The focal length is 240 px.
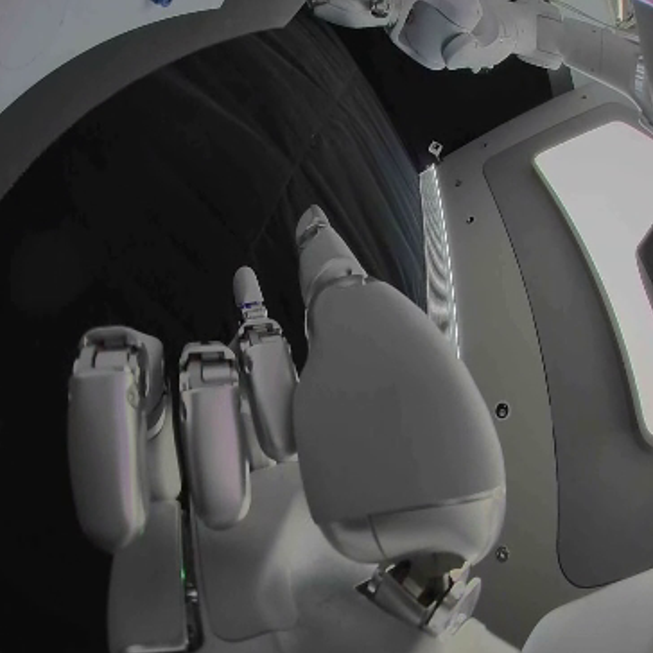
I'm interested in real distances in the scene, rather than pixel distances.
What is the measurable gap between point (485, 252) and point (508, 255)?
0.652 ft

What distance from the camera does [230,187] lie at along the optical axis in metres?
0.629

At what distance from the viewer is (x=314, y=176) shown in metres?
0.950

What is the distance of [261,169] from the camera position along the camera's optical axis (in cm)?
72.9

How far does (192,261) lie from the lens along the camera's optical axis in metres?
0.521

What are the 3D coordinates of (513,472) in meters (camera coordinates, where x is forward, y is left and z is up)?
(0.989, -1.009, -0.628)

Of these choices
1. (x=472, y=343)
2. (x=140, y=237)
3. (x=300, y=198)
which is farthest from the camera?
(x=472, y=343)

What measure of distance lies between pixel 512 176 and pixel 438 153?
1.112m

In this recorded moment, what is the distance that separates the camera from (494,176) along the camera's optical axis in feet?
5.915

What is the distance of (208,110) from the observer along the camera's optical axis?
0.584m

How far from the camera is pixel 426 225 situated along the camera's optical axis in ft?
7.312

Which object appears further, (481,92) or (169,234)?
(481,92)

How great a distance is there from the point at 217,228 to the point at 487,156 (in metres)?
2.672

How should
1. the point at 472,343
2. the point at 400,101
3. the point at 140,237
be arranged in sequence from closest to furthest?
the point at 140,237
the point at 472,343
the point at 400,101

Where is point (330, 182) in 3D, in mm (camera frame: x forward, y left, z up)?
(1033, -25, 531)

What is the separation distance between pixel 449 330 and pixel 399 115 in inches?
81.29

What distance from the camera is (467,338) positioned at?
4.921 feet

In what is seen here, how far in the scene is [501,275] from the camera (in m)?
1.467

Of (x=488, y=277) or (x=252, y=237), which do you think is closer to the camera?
(x=252, y=237)

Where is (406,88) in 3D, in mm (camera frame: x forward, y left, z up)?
(2021, -881, 2016)

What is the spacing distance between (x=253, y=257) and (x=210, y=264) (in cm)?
13.6

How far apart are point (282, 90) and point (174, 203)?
74.7 centimetres

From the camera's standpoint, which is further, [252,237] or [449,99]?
[449,99]
